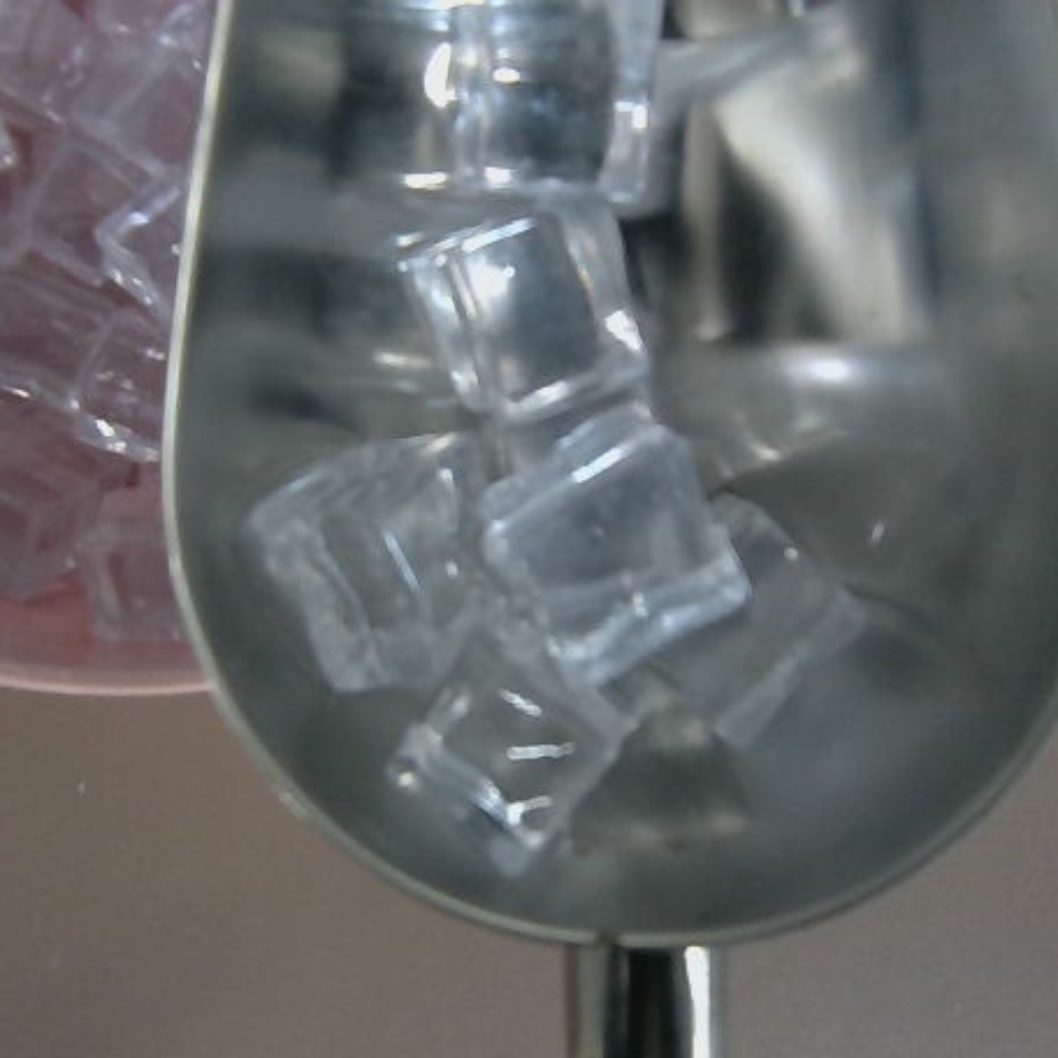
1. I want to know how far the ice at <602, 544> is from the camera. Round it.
5in.
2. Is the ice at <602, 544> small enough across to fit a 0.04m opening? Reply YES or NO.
YES.
